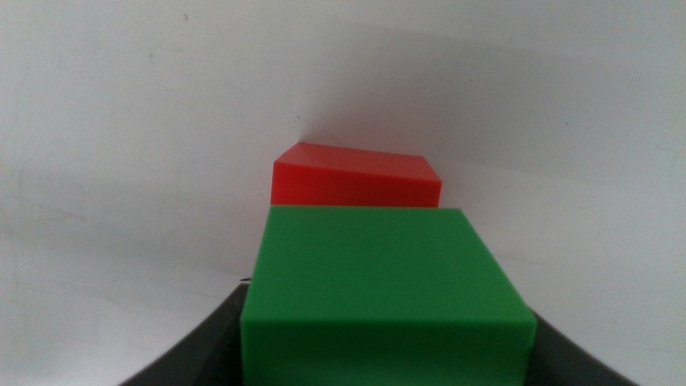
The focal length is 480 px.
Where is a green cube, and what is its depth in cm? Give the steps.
Position in the image: (381, 291)
Opposite edges: (248, 295), (518, 295)
Span in pixels = 518 − 248 = 270 px
Real span ≈ 5.4 cm
Depth = focal length × real span ÷ span in pixels = 480 × 5.4 ÷ 270 = 9.6 cm
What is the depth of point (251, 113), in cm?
18.3
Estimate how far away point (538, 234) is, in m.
0.188
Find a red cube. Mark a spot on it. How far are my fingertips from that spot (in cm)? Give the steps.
Where the fingertips would meet: pixel (365, 326), depth ≈ 11.9 cm
Red cube: pixel (359, 179), depth ≈ 14.4 cm
Forward = object depth − fingertip depth = 14.4 − 11.9 = 2.5 cm
Right of the fingertips ≈ 0.0 cm
Down from the fingertips ≈ -3.7 cm
Straight-line distance = √(forward² + right² + down²) = √(2.5² + 0.0² + (-3.7)²) = 4.5 cm
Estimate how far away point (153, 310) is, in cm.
20.0
